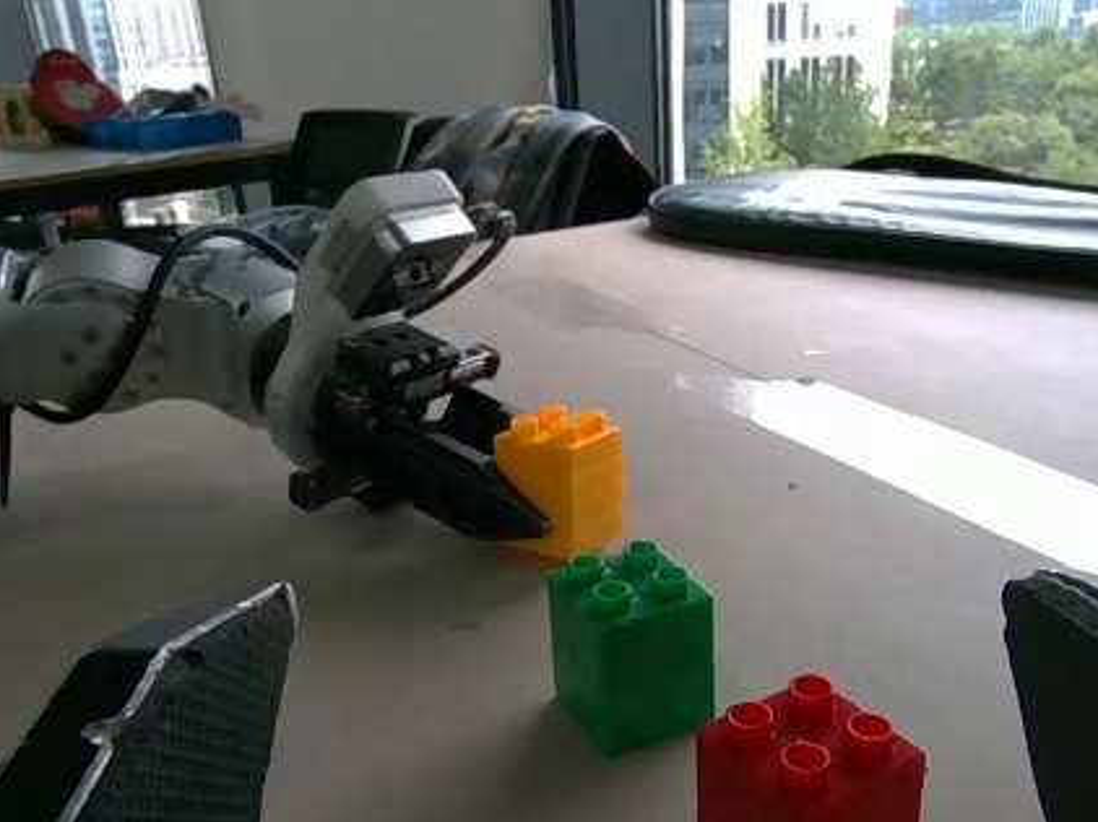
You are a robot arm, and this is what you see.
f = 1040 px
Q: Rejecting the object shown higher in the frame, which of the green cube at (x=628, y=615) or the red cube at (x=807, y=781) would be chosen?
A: the red cube
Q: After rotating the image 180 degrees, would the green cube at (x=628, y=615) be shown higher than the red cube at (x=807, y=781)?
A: no
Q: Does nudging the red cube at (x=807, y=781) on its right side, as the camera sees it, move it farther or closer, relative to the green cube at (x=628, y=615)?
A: closer
